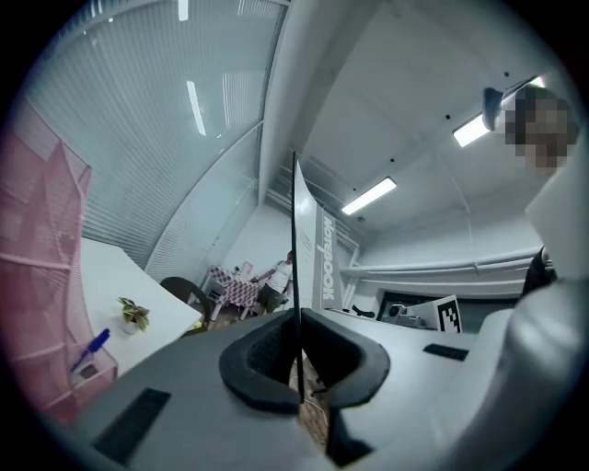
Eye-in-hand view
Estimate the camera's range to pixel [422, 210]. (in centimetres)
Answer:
roughly 212.8 cm
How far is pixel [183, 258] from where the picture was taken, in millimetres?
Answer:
roughly 1198 mm
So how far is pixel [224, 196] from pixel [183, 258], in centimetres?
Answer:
roughly 81.3 cm
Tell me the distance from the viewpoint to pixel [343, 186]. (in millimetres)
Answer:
roughly 2873 mm
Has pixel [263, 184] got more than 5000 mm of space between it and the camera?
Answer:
no
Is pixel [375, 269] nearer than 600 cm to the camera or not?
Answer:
yes
